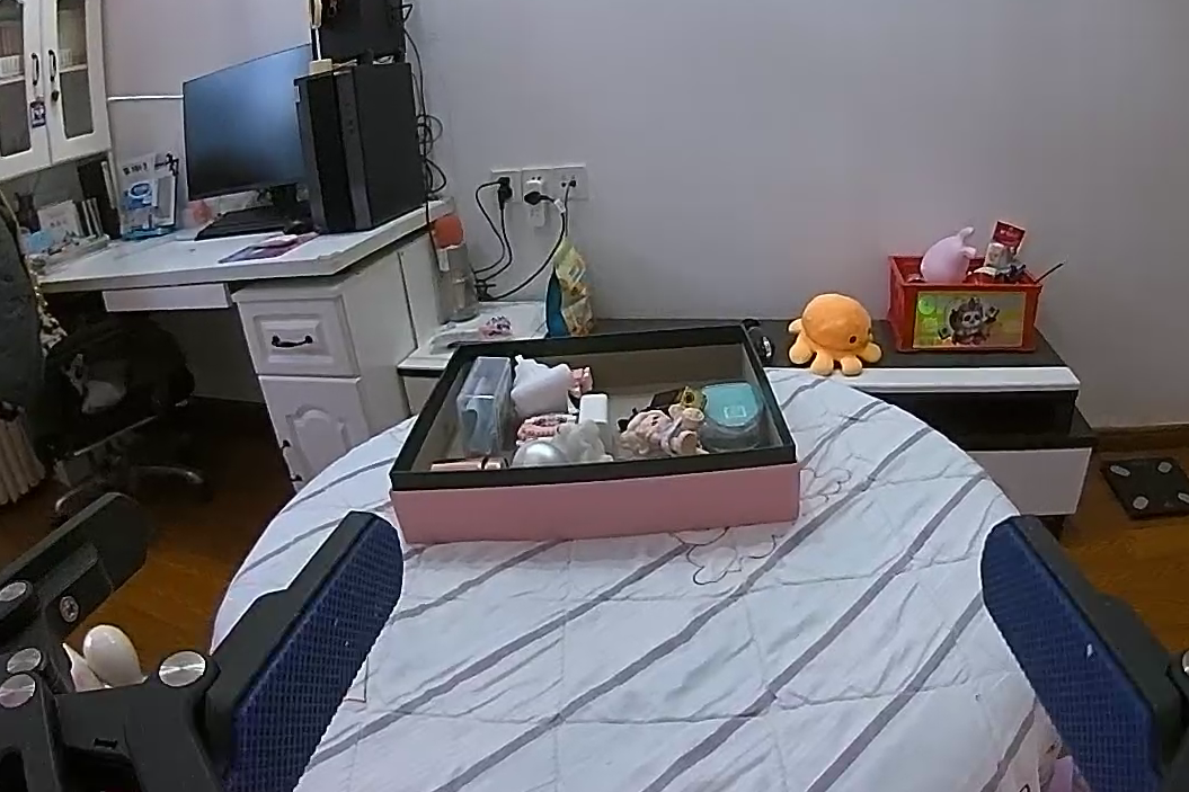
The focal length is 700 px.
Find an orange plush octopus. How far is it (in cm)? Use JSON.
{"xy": [834, 328], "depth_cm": 140.7}
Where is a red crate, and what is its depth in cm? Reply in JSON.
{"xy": [996, 318], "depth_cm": 143.6}
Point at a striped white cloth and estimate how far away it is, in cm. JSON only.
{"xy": [697, 775], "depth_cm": 27.7}
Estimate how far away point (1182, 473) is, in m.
1.540
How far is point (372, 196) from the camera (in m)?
1.428
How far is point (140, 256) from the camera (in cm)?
151.8
